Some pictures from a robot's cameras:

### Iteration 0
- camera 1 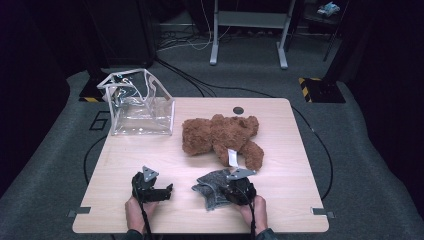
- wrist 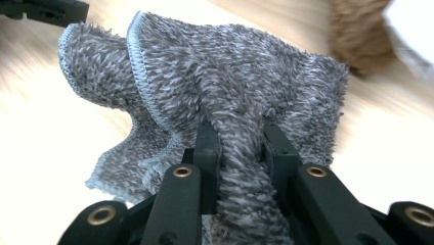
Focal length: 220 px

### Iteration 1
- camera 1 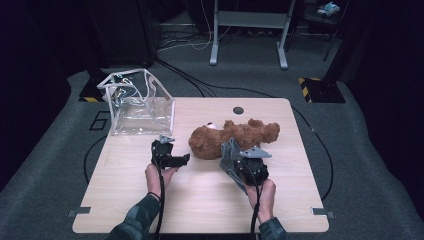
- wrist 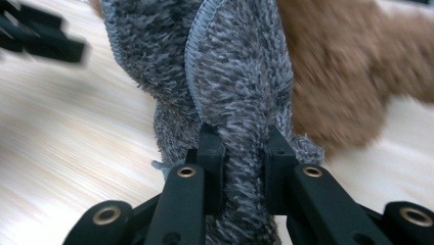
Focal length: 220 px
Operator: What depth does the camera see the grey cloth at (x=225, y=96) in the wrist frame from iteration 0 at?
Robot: 0.092 meters
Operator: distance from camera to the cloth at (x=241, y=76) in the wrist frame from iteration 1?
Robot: 0.084 meters
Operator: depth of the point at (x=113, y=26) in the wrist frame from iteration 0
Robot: 0.196 meters
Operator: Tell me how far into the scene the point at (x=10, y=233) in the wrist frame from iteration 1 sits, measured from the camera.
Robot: 0.179 meters
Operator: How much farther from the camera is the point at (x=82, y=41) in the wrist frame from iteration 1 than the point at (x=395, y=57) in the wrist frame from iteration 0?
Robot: 0.073 meters
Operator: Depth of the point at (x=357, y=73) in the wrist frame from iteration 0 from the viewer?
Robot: 0.149 meters
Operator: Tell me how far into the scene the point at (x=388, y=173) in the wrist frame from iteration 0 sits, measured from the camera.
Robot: 0.121 meters
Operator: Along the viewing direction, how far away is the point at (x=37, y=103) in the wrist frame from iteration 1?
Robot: 0.249 meters
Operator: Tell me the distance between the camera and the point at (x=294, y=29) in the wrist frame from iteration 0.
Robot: 0.171 meters
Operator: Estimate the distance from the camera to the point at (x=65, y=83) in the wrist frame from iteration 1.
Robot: 0.265 meters
